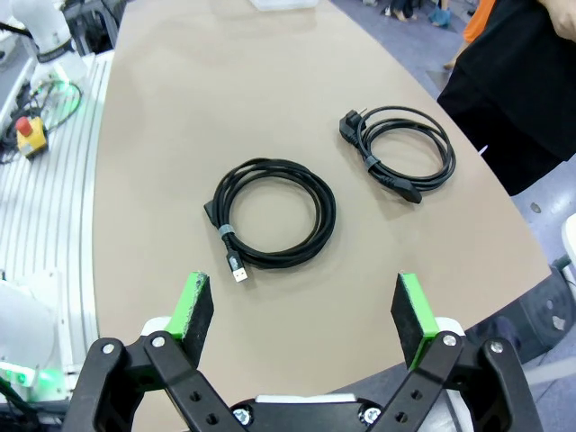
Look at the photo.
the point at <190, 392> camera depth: 3 inches
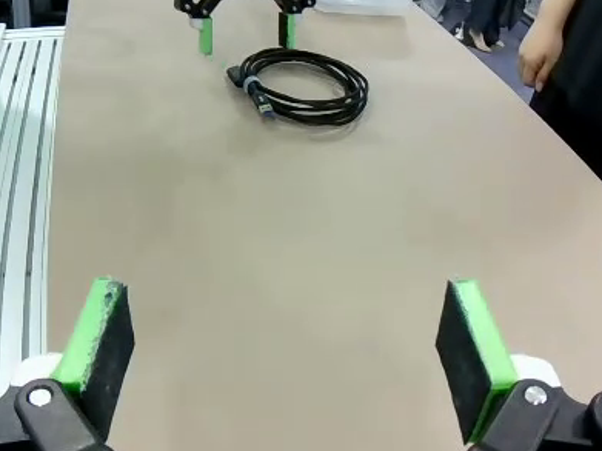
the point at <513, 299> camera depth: 17 inches
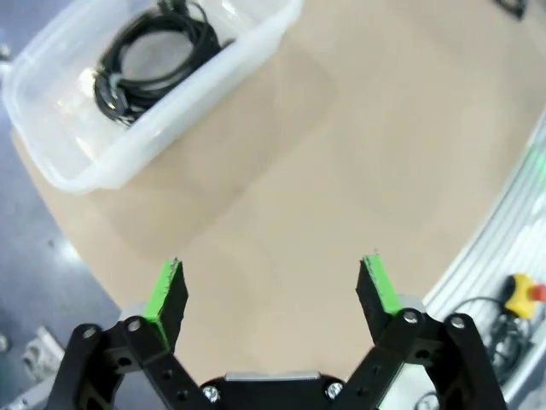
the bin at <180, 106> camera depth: 10 inches
